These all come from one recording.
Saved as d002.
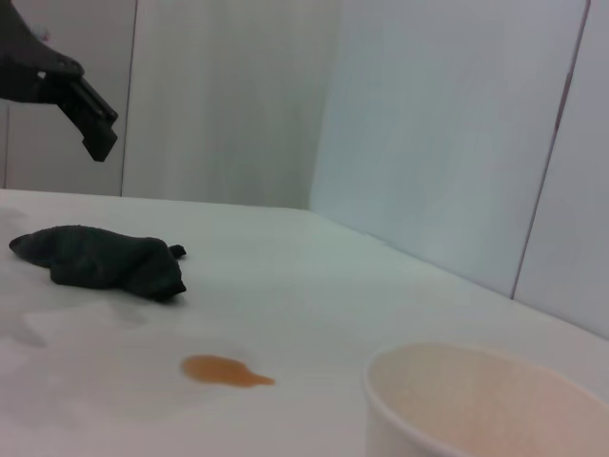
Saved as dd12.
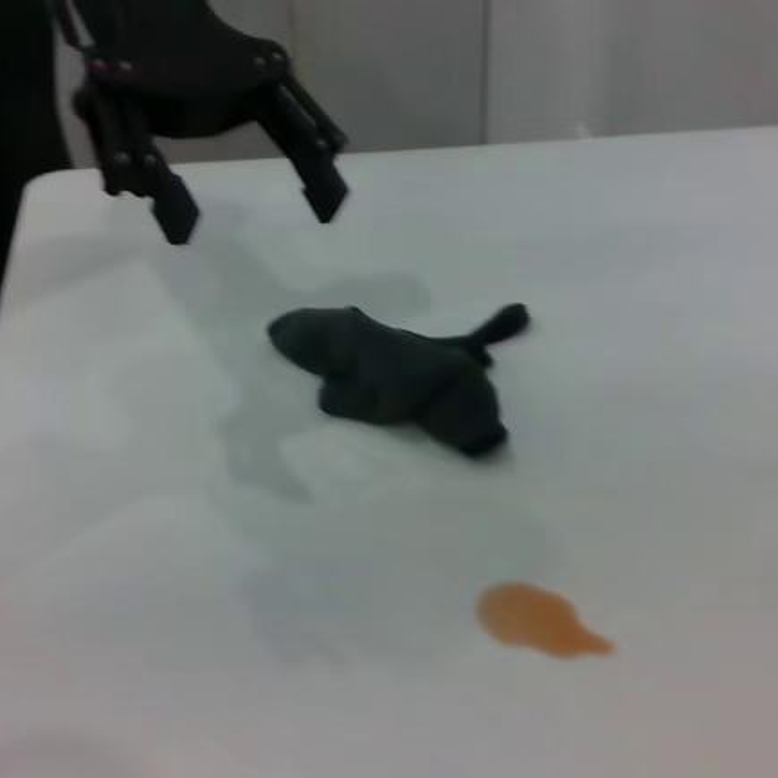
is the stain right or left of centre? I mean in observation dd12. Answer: right
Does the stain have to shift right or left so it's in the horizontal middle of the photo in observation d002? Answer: right
